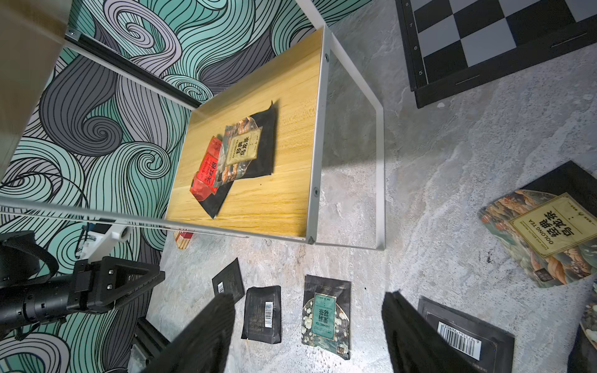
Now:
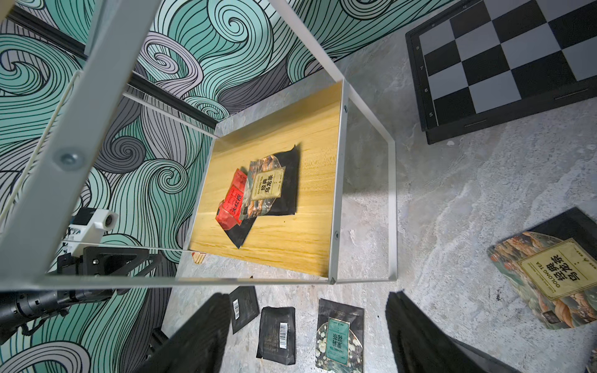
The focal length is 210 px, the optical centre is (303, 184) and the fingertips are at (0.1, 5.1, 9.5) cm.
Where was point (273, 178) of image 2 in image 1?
[249, 140]
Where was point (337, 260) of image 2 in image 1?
[316, 219]
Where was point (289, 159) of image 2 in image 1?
[266, 119]
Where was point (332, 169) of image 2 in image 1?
[311, 122]
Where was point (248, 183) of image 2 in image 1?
[223, 149]
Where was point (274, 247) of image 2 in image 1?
[250, 213]
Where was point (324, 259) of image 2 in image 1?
[302, 217]
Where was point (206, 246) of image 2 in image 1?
[182, 221]
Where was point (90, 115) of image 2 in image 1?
out of view
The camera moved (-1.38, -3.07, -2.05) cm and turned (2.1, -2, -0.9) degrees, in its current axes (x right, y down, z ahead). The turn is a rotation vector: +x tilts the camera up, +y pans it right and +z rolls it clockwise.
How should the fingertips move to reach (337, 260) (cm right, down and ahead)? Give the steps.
Match in image 1: (316, 219)
Lens distortion: small, but non-square pixels can throw off triangulation
Depth ≈ 18.6 cm
Right of the camera ≈ 3.0 cm
Down from the camera ≈ 6.3 cm
Offset = (right, down, depth) − fingertips = (3.0, 6.3, 18.6) − (0.1, 5.1, 9.5) = (2.9, 1.2, 9.1) cm
Is that point where the fingertips would close? no
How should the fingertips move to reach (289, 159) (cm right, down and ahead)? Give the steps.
Match in image 1: (266, 119)
Lens distortion: small
Without the rotation = (266, 119) rotated by (-2.1, 2, 0.9) degrees = (275, 127)
Parallax in y = 127 − 159 = -32 px
Pixels from centre = 127 − 184 = -57 px
Depth = (focal length × move down − pixels from centre × move ahead) / parallax = (210 × (-3.07) − (-57) × (-2.05)) / (-32) = (-644.7 − 116.85) / (-32) = -761.55 / (-32) = 23.8 cm
Right of the camera ≈ -1.6 cm
Down from the camera ≈ -2.6 cm
Offset = (right, down, depth) − fingertips = (-1.6, -2.6, 23.8) − (0.1, 5.1, 9.5) = (-1.7, -7.7, 14.3) cm
Is that point where the fingertips would close? no
